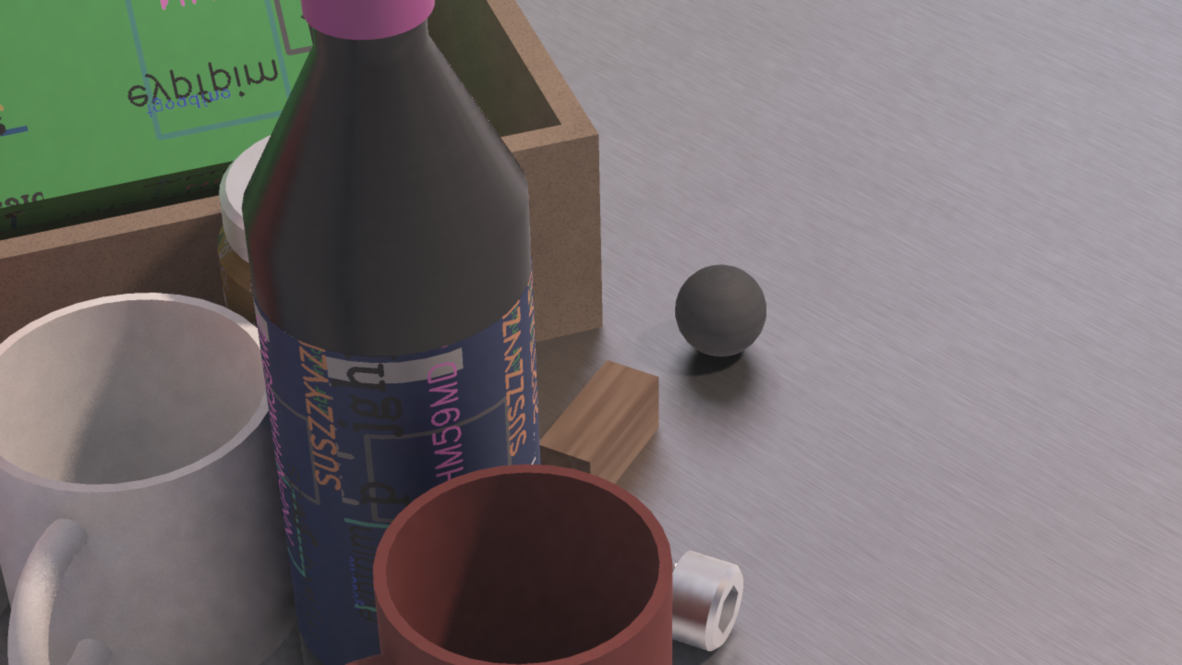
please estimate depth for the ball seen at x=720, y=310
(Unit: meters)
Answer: 0.742 m.
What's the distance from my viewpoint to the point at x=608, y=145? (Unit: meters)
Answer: 0.857 m.
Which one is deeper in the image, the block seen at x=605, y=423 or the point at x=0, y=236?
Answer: The point at x=0, y=236.
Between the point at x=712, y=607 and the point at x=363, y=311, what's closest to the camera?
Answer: The point at x=363, y=311.
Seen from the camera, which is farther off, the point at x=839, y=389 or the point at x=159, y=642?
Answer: The point at x=839, y=389.
